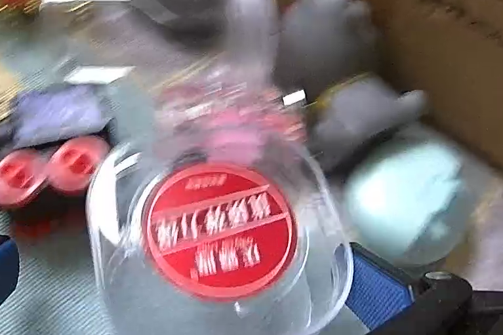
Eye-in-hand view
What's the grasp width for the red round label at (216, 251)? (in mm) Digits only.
40
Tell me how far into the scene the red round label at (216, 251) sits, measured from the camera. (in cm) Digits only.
11.5
